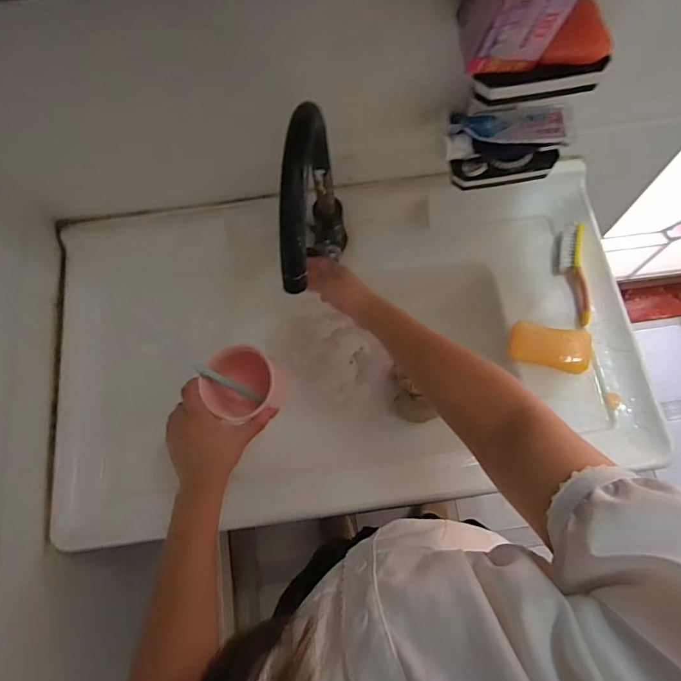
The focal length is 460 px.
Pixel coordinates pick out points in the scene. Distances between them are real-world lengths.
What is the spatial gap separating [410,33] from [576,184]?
0.35 m

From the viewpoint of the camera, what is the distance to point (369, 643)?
24.2 centimetres

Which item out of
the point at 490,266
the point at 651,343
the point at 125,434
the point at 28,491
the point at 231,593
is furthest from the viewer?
the point at 651,343

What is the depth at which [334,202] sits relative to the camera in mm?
609

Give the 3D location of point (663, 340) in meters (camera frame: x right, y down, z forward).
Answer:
(1.132, 0.001, 1.581)

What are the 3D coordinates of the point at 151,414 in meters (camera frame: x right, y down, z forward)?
(-0.271, 0.108, 0.652)

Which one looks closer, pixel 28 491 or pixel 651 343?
pixel 28 491

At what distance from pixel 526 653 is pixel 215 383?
1.332ft

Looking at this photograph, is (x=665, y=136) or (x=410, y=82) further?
(x=665, y=136)

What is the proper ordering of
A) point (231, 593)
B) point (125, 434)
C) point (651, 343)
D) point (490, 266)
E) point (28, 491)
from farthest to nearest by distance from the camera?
1. point (651, 343)
2. point (231, 593)
3. point (490, 266)
4. point (125, 434)
5. point (28, 491)

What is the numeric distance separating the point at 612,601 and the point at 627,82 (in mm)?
699

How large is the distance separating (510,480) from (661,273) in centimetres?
158.4

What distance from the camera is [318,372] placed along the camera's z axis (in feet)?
2.42

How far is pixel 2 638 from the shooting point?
0.47 m

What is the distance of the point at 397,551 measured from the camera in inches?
12.72

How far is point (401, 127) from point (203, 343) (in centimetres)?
41.3

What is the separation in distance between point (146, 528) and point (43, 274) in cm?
37.5

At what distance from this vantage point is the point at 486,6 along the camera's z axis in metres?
0.40

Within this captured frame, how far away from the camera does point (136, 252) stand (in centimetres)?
69.4

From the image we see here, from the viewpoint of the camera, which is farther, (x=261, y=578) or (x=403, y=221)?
(x=261, y=578)

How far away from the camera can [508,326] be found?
26.69 inches

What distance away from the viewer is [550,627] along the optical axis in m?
0.20

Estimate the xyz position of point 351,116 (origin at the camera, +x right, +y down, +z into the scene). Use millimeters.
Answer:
(14, -295, 614)
